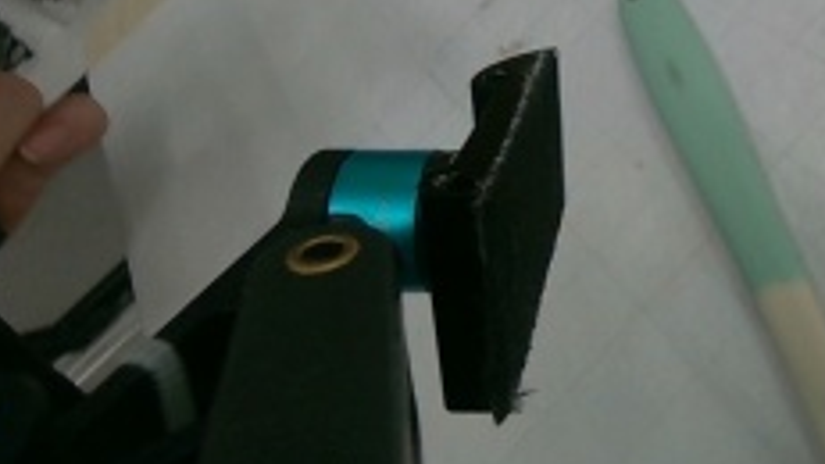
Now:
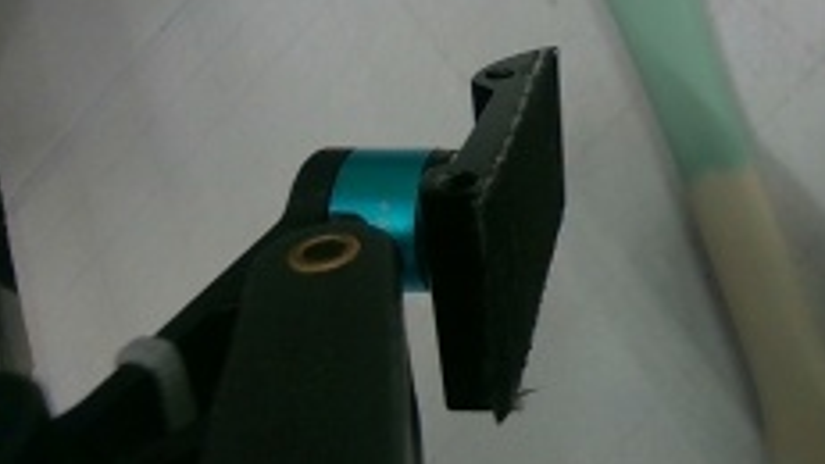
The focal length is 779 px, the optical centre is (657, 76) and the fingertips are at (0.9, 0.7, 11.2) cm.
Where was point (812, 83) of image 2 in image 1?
out of view
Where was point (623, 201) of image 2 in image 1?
[703, 313]
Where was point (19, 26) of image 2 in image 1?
[161, 196]
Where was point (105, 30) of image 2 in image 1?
[244, 197]
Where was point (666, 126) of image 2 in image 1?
[735, 253]
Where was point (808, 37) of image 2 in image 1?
out of view
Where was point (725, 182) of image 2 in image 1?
[784, 291]
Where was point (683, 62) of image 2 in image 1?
[747, 207]
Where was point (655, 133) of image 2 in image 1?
[727, 260]
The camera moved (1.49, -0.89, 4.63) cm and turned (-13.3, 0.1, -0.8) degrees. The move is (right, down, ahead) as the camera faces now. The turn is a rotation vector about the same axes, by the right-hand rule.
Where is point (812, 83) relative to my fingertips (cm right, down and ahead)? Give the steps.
Same point in image 1: out of view, so can't triangulate
Depth by eye ≈ 12.0 cm
Right of the camera = (x − centre x) × depth ÷ focal length = (812 − 657) × 12.0 ÷ 779 = 2.4 cm
Down from the camera = (y − centre y) × depth ÷ focal length = (83 − 76) × 12.0 ÷ 779 = 0.1 cm
Offset = (right, down, depth) − fingertips = (2.4, 0.1, 12.0) − (0.9, 0.7, 11.2) = (1.5, -0.6, 0.8) cm
Is that point where the fingertips would close? maybe
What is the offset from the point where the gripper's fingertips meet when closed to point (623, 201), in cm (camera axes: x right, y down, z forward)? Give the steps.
Same point in image 1: (703, 313)
Lens distortion: small
With the camera's turn undone = (703, 313) rotated by (13.3, -0.1, 0.8) degrees = (698, 126)
Parallax in x = 698 − 623 = 75 px
Pixels from centre = 698 − 657 = 41 px
Depth = (focal length × move right − pixels from centre × move ahead) ÷ parallax = (779 × 1.49 − 41 × 4.63) ÷ 75 = (1160.71 − 189.83) ÷ 75 = 970.88 ÷ 75 = 12.9 cm
Right of the camera = (x − centre x) × depth ÷ focal length = (623 − 657) × 12.9 ÷ 779 = -0.6 cm
Down from the camera = (y − centre y) × depth ÷ focal length = (201 − 76) × 12.9 ÷ 779 = 2.1 cm
Offset = (right, down, depth) − fingertips = (-0.6, 2.1, 12.9) − (0.9, 0.7, 11.2) = (-1.5, 1.4, 1.7) cm
Is that point where the fingertips would close? no
